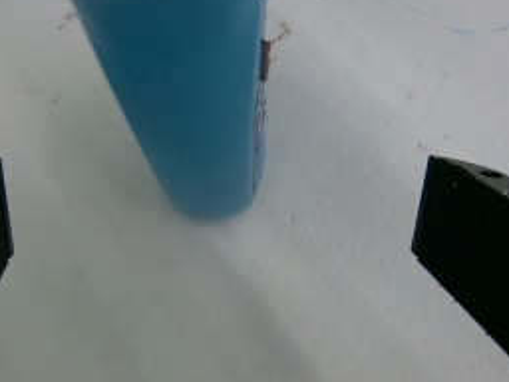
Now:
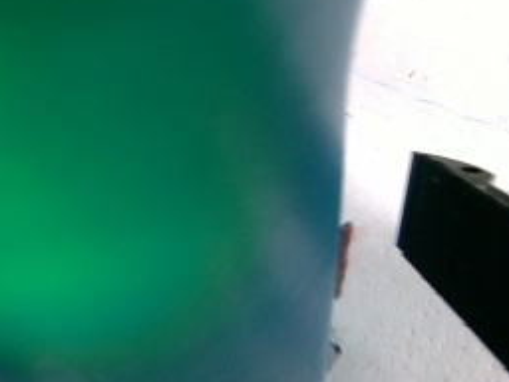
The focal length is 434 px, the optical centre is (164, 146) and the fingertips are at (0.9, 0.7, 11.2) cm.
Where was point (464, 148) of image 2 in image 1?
[400, 31]
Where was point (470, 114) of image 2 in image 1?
[414, 5]
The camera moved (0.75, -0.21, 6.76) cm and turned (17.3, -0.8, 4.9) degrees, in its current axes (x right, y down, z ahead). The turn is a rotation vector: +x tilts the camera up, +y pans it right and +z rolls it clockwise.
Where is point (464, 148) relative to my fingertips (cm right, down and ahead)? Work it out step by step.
Match in image 1: (400, 31)
Lens distortion: small
Without the rotation = (400, 31) rotated by (-17.3, 0.8, -4.9) degrees = (394, 145)
Parallax in x = 394 - 464 = -70 px
Pixels from centre = 394 - 164 = 230 px
Depth = (focal length × move right - pixels from centre × move ahead) / parallax = (434 × 0.75 - 230 × 6.76) / (-70) = (325.5 - 1554.8) / (-70) = -1229.3 / (-70) = 17.6 cm
Right of the camera ≈ 12.3 cm
Down from the camera ≈ 0.1 cm
From the fingertips = (right, down, depth) - fingertips = (12.3, 0.1, 17.6) - (0.9, 0.7, 11.2) = (11.4, -0.6, 6.4) cm
If I closed now, would that point be between the fingertips? no
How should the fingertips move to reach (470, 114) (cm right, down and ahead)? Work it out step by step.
Match in image 1: (414, 5)
Lens distortion: small
Without the rotation = (414, 5) rotated by (-17.3, 0.8, -4.9) degrees = (401, 120)
Parallax in x = 401 - 470 = -69 px
Pixels from centre = 401 - 164 = 237 px
Depth = (focal length × move right - pixels from centre × move ahead) / parallax = (434 × 0.75 - 237 × 6.76) / (-69) = (325.5 - 1602.12) / (-69) = -1276.62 / (-69) = 18.5 cm
Right of the camera = (x - centre x) × depth / focal length = (470 - 164) × 18.5 / 434 = 13.0 cm
Down from the camera = (y - centre y) × depth / focal length = (114 - 146) × 18.5 / 434 = -1.4 cm
From the fingertips = (right, down, depth) - fingertips = (13.0, -1.4, 18.5) - (0.9, 0.7, 11.2) = (12.1, -2.1, 7.3) cm
If I closed now, would that point be between the fingertips? no
